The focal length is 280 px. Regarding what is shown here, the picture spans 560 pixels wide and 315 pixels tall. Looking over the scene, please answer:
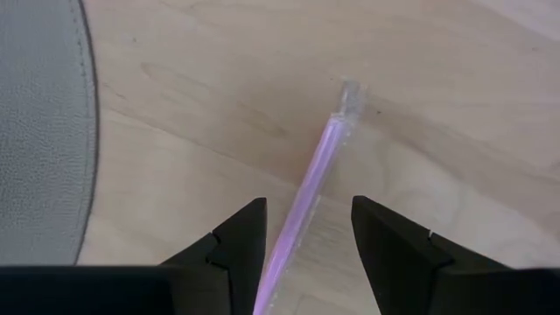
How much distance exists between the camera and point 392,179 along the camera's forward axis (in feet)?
0.396

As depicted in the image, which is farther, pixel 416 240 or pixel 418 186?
pixel 418 186

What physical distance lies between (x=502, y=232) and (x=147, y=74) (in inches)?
6.57

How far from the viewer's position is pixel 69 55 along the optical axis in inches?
4.39

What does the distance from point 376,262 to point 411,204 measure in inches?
1.93

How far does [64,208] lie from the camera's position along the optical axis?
0.403ft

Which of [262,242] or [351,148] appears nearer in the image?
[262,242]

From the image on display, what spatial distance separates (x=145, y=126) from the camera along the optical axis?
11.7 centimetres

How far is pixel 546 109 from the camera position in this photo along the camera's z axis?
0.380 feet

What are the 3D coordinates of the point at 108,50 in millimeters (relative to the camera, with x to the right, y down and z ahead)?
(-69, -43, 111)

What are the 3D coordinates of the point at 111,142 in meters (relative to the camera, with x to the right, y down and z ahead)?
(-0.071, -0.007, 0.118)

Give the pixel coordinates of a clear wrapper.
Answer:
[319, 157]

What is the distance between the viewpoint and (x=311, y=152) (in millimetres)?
119

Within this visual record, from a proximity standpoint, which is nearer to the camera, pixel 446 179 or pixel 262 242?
pixel 262 242

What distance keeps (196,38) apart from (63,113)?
0.209ft

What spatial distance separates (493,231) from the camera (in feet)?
0.409

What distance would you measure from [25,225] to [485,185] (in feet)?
0.663

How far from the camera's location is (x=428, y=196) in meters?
0.122
